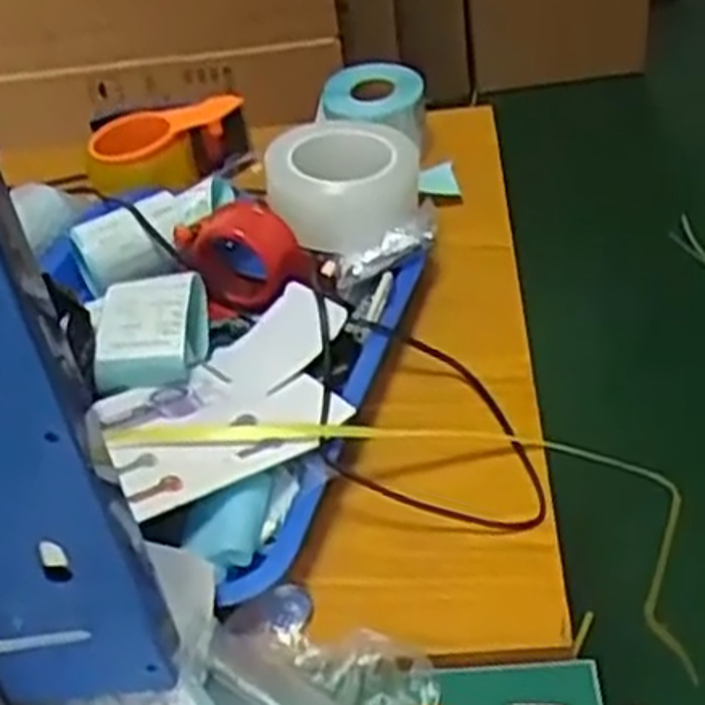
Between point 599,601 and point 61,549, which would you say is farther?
point 599,601

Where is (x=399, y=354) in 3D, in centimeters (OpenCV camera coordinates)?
(3.4, 0.2, 78.8)

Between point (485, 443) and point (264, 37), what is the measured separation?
168.1 cm

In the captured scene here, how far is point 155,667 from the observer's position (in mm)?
561

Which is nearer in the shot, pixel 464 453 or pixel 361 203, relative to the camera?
pixel 464 453

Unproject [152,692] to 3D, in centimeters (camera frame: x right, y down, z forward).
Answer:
(-10.1, 17.2, 56.9)

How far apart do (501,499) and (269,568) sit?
15.2cm

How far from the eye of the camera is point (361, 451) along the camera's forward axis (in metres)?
0.720

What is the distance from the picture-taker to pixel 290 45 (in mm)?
2179

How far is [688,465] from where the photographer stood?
5.484 ft

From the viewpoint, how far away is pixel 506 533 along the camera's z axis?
2.221ft

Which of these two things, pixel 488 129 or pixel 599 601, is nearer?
pixel 488 129

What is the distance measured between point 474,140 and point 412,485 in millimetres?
428

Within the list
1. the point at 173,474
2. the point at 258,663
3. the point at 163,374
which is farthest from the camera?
the point at 163,374

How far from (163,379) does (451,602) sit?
0.253 metres

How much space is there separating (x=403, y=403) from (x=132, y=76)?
1.553 meters

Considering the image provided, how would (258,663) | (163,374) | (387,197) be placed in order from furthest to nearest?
(387,197)
(163,374)
(258,663)

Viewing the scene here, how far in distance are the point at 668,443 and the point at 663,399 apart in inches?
2.77

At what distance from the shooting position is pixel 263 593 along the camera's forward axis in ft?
2.138

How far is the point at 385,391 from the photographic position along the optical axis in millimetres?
774

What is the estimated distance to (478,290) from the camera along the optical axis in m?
0.856

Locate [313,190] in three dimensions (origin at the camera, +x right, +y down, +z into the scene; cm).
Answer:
(-2.9, -12.0, 82.7)

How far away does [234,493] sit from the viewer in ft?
2.208
